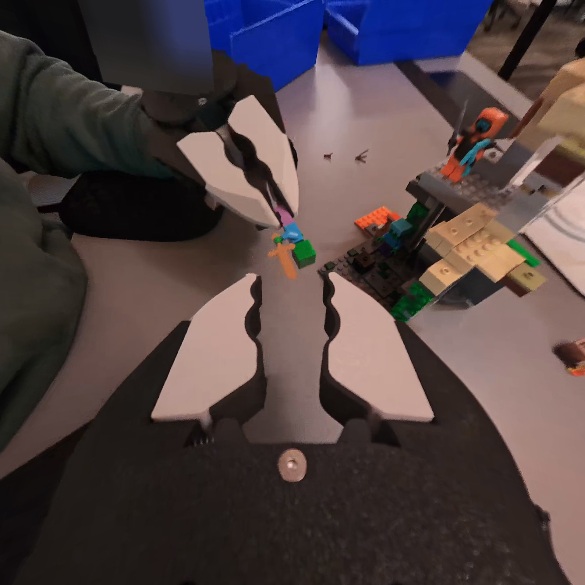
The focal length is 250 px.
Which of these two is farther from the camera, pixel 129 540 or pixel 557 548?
pixel 557 548

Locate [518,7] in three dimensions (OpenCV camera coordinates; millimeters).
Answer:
(2861, -3609, 3104)

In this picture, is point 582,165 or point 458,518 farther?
point 582,165

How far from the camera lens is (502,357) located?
221 mm

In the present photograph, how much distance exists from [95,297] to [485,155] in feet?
1.187

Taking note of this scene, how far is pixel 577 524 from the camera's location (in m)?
0.165

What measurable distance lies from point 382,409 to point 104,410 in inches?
2.83

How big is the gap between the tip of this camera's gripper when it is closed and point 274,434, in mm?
125

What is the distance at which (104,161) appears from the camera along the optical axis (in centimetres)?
28.2

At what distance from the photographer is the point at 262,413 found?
194mm

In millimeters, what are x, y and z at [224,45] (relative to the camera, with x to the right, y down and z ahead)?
(-144, -524, 521)

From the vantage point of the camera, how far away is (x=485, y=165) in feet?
0.613

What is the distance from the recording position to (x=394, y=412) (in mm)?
63

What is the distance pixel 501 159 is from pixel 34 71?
45.0 centimetres

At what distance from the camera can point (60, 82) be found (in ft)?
0.849

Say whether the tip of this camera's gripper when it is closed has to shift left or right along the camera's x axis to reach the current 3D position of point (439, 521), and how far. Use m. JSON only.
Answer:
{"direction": "right", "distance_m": 0.025}

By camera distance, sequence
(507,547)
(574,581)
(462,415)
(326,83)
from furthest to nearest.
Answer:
1. (326,83)
2. (574,581)
3. (462,415)
4. (507,547)

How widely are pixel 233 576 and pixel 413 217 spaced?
26.6cm

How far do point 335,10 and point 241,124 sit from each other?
69.8 cm

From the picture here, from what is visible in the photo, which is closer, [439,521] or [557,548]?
[439,521]

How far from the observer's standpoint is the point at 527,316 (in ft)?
0.793

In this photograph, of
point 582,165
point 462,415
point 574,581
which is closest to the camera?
point 462,415

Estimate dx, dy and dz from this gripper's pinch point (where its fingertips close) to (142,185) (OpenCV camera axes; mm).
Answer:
(-180, -120, 150)

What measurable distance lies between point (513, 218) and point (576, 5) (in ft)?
19.015

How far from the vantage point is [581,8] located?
10.065ft

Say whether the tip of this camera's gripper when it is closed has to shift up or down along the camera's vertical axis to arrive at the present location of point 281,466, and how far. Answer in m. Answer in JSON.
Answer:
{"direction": "down", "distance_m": 0.044}

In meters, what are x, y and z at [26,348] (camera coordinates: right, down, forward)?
(-0.194, 0.041, 0.179)
